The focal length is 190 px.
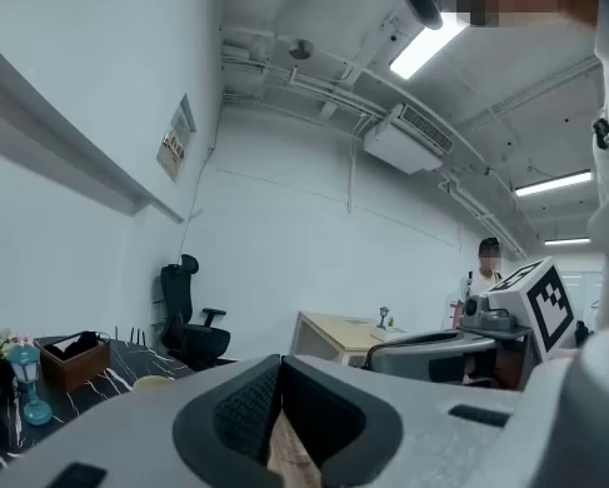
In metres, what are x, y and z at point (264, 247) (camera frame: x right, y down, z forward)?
(-0.430, 0.030, 2.005)

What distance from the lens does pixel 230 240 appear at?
1876mm

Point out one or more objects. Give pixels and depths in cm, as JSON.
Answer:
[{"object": "black office chair", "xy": [186, 312], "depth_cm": 147.2}]

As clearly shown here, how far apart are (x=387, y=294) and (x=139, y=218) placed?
9.464 feet

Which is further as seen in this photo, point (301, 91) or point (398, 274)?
point (398, 274)

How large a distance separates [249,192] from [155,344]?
6.013 ft

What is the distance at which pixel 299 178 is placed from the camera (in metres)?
2.26

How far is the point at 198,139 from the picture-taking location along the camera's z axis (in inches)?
59.95

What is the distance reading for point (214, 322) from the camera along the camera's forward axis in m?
1.71

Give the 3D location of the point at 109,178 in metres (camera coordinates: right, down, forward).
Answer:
(-0.997, -0.383, 0.666)

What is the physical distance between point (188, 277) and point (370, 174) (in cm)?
269.8

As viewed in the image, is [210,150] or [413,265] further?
[413,265]

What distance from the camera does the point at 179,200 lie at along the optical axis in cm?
141.8

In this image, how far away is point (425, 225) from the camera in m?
2.98

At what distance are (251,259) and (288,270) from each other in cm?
42.2

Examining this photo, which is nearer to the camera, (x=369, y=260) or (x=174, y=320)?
(x=174, y=320)

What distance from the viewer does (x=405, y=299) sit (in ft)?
8.76

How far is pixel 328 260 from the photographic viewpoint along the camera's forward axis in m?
2.27
